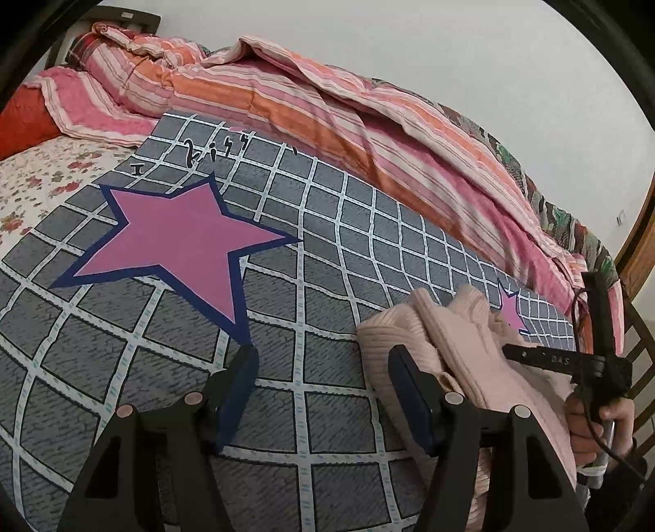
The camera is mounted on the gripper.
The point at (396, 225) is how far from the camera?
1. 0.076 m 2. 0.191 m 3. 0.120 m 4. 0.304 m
4. 0.304 m
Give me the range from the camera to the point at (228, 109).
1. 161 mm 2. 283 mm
2. 283 mm
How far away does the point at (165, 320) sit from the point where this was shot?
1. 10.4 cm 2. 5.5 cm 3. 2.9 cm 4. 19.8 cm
1. 10.4 cm
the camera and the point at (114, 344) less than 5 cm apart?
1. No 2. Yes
1. No
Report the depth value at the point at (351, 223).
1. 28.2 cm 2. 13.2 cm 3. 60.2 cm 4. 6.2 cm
1. 28.2 cm
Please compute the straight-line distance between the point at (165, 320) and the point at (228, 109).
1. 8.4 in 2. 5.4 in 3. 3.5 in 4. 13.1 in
4. 13.1 in
